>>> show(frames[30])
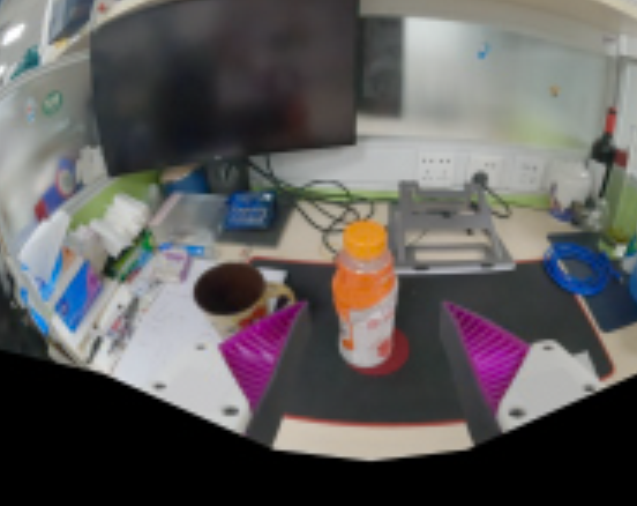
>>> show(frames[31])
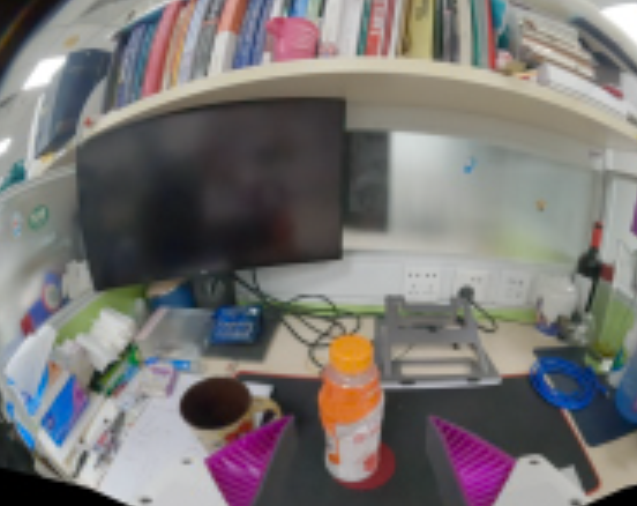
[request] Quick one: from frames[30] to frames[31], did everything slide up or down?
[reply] down
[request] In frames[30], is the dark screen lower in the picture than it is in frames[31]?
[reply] no
